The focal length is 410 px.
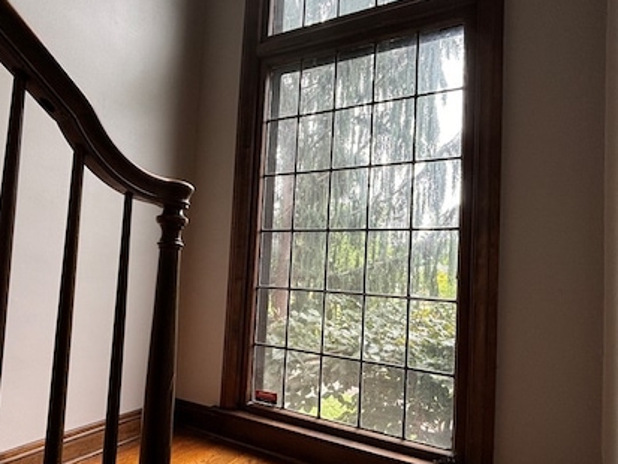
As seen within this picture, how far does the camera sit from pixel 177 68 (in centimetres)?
241

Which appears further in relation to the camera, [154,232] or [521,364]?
[154,232]

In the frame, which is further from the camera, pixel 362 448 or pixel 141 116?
pixel 141 116

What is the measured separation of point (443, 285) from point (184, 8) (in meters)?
2.13

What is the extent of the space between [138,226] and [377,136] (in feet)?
4.24

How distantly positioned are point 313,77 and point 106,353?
69.3 inches

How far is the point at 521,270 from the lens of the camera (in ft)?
5.21

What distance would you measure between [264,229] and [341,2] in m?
1.26

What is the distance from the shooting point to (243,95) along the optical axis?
2.37 metres

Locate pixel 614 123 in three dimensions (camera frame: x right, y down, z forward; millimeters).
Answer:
(1024, -359, 1415)

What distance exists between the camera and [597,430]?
4.61 feet

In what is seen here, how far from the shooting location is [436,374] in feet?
5.73

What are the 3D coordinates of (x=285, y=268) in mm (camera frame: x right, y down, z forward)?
(-129, 202, 2190)

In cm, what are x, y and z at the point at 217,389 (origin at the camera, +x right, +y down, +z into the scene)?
(-49, 86, 218)

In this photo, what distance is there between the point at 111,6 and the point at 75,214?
180cm

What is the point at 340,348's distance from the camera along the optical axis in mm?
1983

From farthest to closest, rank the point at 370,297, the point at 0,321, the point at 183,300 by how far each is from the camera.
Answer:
1. the point at 183,300
2. the point at 370,297
3. the point at 0,321

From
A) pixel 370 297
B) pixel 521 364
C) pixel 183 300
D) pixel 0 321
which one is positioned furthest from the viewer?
pixel 183 300

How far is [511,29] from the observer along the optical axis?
1.74 meters

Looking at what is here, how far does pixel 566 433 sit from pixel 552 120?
1151 millimetres

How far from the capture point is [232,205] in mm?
2298

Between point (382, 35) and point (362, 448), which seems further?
point (382, 35)

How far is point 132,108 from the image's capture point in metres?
2.15
